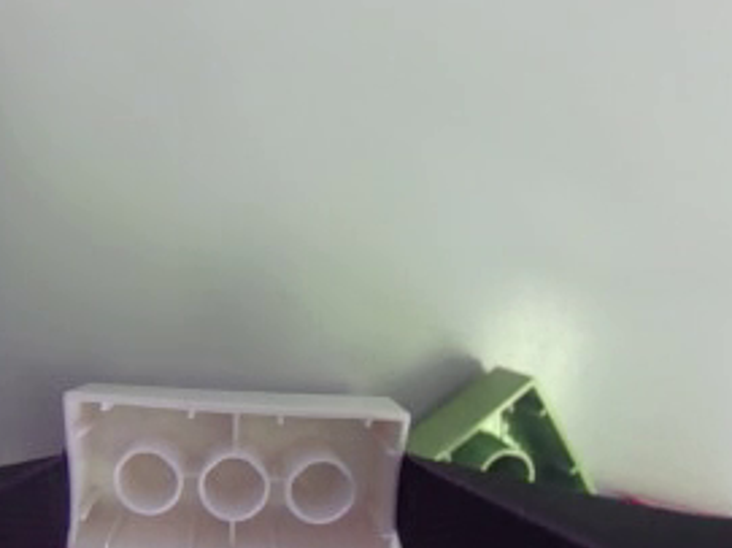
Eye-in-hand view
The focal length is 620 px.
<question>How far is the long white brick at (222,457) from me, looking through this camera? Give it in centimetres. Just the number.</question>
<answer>11.2</answer>
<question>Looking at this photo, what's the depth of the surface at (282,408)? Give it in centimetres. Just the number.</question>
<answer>11.4</answer>
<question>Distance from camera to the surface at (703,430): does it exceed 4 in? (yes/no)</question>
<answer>yes</answer>
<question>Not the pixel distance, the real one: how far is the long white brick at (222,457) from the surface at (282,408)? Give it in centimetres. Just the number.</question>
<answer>1.5</answer>
